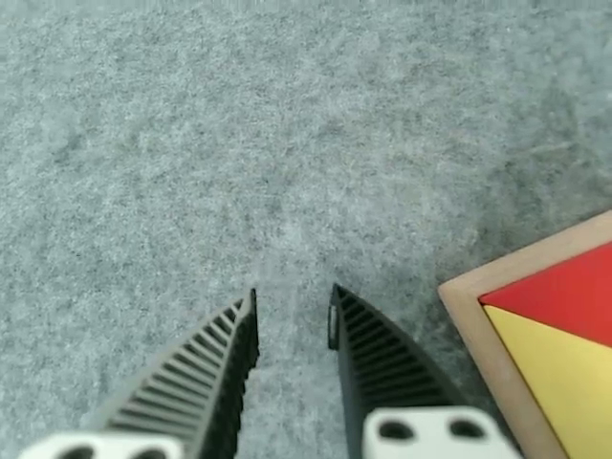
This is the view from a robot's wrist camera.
depth reading for the surface at <280, 358> (inches): 6.4
depth reading for the surface at <329, 360> (inches): 6.2
depth reading for the surface at <126, 260> (inches): 7.5
depth reading for the surface at <584, 208> (inches): 6.0
depth reading for the surface at <330, 285> (inches): 6.5
depth reading for the surface at <151, 197> (inches): 7.7
